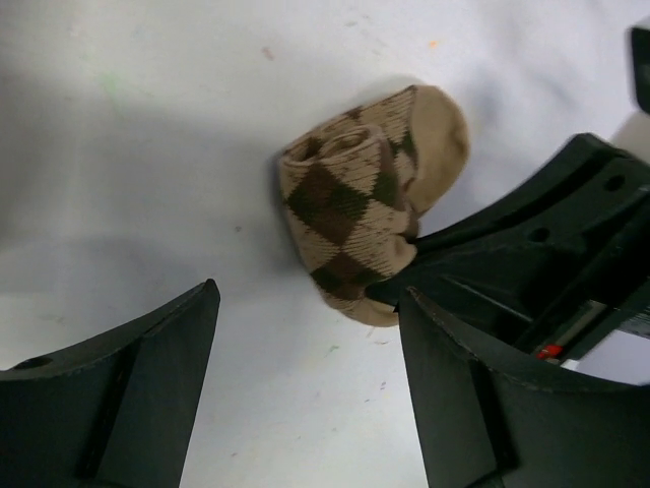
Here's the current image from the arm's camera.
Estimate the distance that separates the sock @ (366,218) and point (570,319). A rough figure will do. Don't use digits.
Ten centimetres
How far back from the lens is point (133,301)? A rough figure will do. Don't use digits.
Sixteen centimetres
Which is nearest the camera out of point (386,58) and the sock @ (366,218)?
The sock @ (366,218)
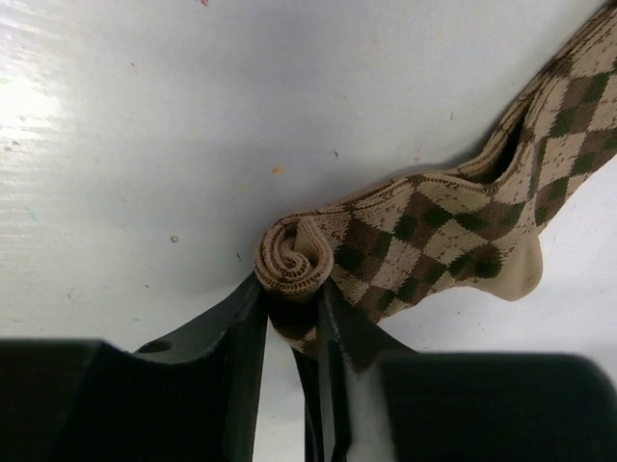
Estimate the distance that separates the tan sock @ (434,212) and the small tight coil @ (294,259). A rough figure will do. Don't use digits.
Seven centimetres
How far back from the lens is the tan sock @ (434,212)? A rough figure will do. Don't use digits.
Sixteen centimetres
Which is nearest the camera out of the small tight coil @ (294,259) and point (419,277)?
The small tight coil @ (294,259)
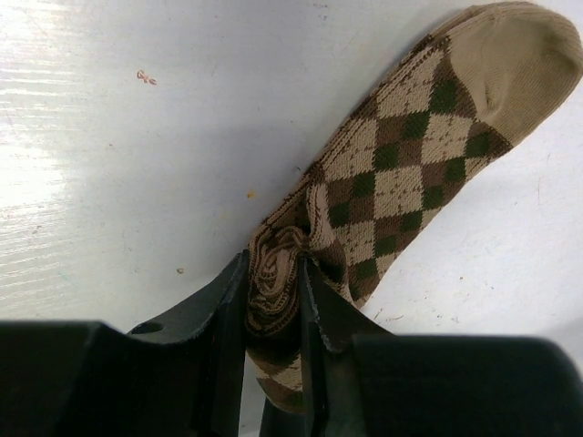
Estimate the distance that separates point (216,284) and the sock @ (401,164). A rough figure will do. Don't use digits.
Ten centimetres
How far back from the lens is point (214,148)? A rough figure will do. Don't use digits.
Thirteen centimetres
